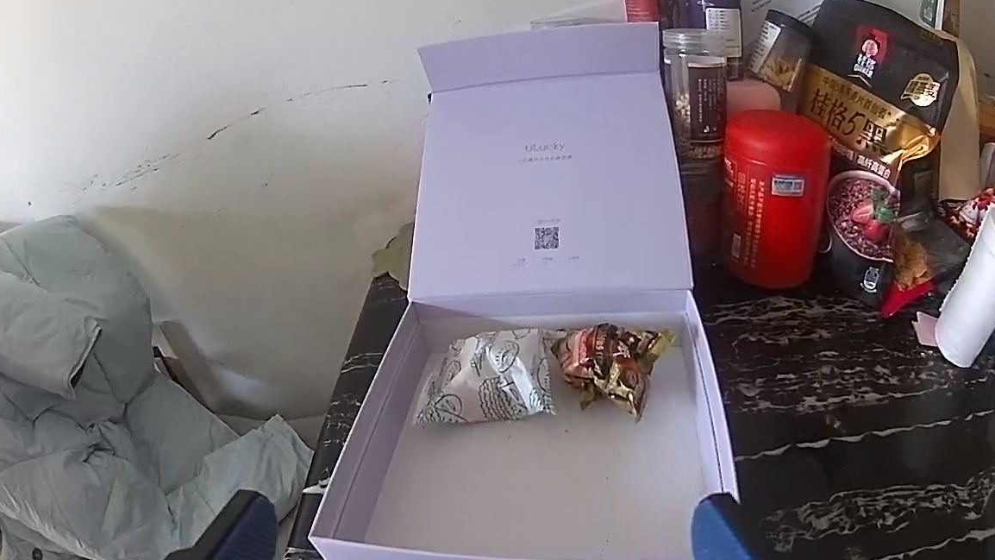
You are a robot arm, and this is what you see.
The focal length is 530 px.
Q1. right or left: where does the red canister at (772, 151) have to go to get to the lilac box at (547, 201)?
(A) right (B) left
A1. B

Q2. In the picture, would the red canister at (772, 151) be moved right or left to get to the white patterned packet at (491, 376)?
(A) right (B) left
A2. B

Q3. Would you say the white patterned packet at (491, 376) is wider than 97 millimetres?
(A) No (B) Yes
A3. A

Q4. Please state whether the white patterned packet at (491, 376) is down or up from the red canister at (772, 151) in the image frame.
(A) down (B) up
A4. A

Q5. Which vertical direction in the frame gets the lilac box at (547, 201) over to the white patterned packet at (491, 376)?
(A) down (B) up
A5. A

